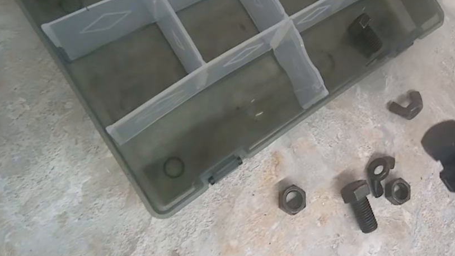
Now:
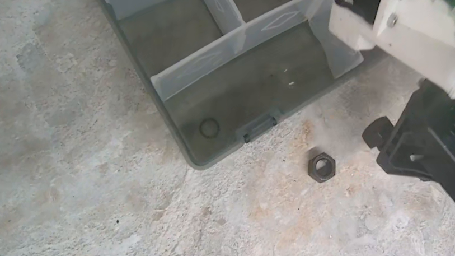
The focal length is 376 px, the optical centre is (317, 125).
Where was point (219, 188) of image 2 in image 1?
[186, 229]
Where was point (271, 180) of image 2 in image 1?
[240, 216]
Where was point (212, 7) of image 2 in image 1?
[172, 42]
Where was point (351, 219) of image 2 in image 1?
[324, 249]
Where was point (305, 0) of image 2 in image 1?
[270, 32]
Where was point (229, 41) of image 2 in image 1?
[190, 81]
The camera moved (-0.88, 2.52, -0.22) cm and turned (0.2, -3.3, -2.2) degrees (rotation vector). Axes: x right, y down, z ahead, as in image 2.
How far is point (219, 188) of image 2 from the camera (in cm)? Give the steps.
In image 1: (186, 229)
Lens distortion: small, but non-square pixels can throw off triangulation
Estimated depth: about 29.3 cm
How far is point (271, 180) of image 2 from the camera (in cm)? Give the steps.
In image 1: (240, 216)
Lens distortion: small, but non-square pixels can throw off triangulation
Estimated depth: about 30.6 cm
